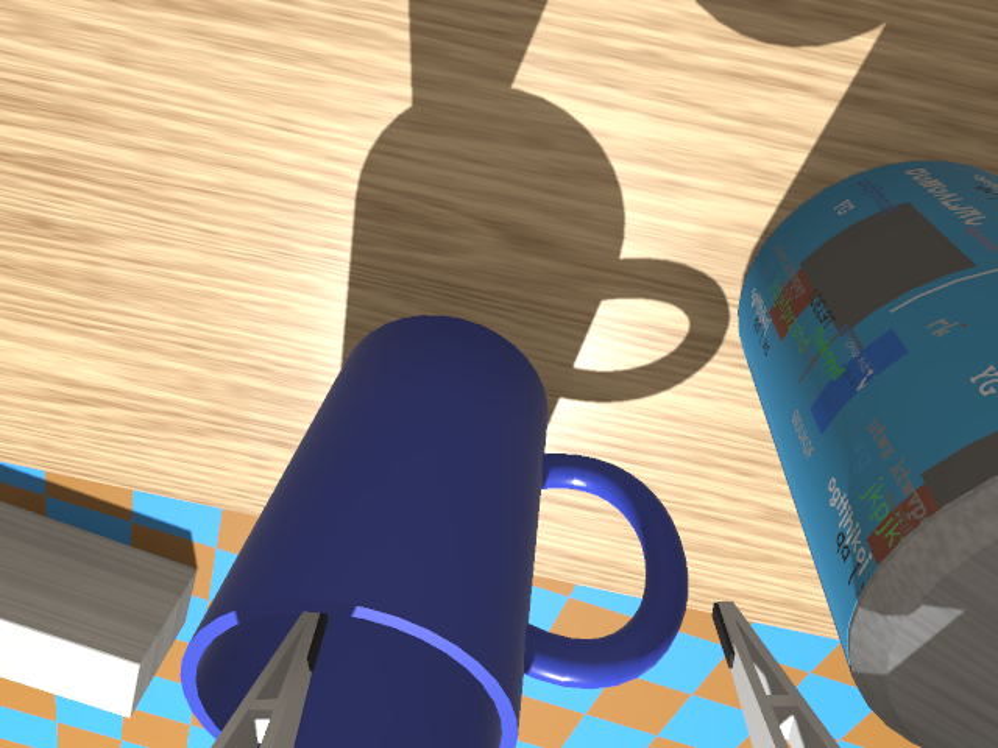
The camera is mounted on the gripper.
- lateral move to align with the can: right by 5.5 cm
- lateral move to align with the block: left by 15.1 cm
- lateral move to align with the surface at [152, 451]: left by 12.6 cm
